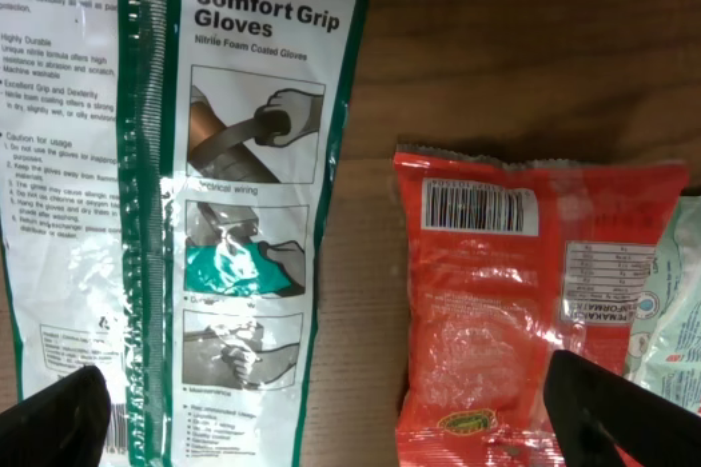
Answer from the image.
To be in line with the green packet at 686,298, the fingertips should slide 169 millimeters right.
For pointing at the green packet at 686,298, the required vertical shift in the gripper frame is down.
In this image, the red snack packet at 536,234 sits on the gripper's right.
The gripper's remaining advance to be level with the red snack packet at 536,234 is 78 millimeters.
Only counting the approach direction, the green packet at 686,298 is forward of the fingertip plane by 97 millimeters.
